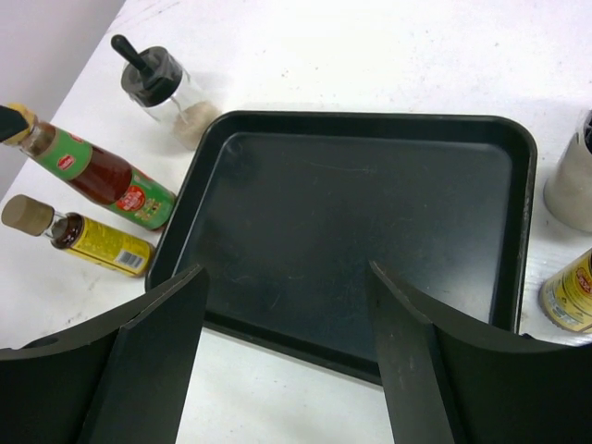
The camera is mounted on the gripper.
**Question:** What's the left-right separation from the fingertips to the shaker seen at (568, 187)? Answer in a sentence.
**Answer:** To be in line with the shaker seen at (568, 187), the fingertips should slide 19.6cm right.

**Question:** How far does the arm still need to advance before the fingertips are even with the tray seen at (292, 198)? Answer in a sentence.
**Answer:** The tray seen at (292, 198) lies ahead of the gripper tips, along the gripper axis, by 18.6cm.

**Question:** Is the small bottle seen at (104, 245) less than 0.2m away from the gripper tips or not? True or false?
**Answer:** False.

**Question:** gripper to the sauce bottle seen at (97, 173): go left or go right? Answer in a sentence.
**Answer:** The sauce bottle seen at (97, 173) lies to the gripper's left.

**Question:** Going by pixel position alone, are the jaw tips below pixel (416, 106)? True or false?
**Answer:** True.

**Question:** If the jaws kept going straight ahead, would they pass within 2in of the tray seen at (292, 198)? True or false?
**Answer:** False.

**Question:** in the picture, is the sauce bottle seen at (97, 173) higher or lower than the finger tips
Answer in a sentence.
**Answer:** In the picture, the sauce bottle seen at (97, 173) appears higher than the finger tips.

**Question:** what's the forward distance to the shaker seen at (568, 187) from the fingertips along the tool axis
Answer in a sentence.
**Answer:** Measured along the approach axis, the fingertips are short of the shaker seen at (568, 187) by 10.1cm.

